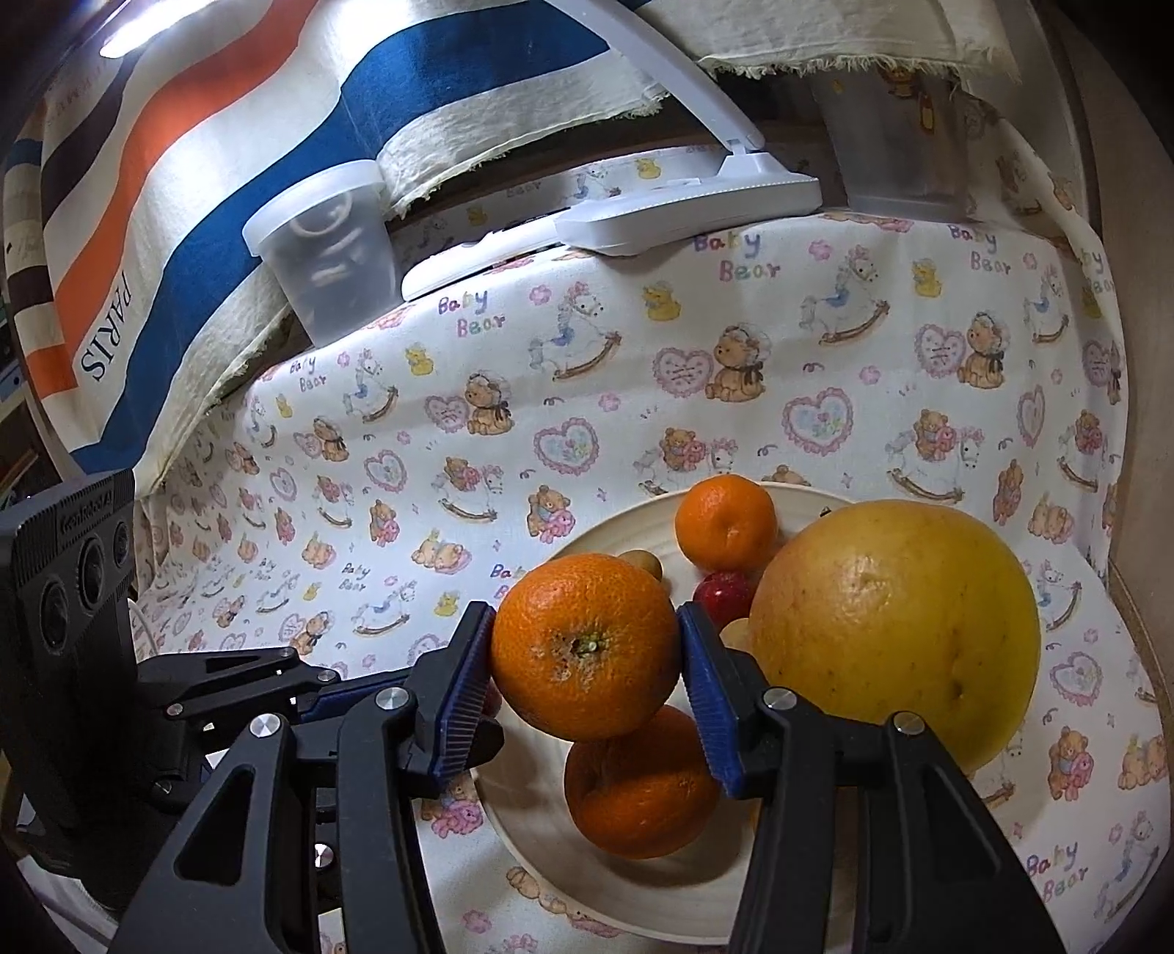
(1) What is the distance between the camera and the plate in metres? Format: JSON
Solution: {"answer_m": 0.119}
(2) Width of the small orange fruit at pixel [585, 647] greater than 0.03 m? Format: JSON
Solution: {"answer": true}
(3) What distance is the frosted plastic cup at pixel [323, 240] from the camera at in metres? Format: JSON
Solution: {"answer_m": 0.206}
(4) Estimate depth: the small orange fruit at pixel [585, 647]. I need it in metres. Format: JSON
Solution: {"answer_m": 0.095}
